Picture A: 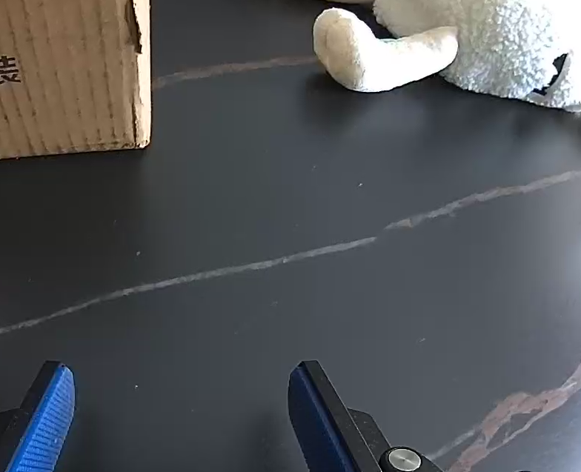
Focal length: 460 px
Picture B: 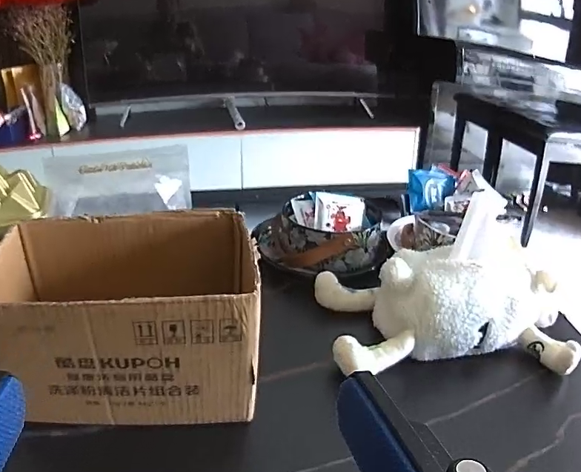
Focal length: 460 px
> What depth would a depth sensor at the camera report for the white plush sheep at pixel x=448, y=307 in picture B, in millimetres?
~461 mm
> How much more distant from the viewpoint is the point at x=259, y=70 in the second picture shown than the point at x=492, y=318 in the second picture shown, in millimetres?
~1233 mm
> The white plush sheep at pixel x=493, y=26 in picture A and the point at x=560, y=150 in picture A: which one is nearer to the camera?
The white plush sheep at pixel x=493, y=26 in picture A
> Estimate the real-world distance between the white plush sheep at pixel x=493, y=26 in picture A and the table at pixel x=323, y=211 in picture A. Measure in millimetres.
~165 mm
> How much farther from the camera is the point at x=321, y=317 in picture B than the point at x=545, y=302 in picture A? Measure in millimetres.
365 mm
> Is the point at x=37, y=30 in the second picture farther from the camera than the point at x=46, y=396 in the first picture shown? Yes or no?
Yes
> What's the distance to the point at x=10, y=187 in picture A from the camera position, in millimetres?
~168 mm
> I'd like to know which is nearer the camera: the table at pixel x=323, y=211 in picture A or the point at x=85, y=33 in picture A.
The point at x=85, y=33 in picture A
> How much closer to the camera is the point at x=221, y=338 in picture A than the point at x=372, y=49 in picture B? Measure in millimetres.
1611 mm
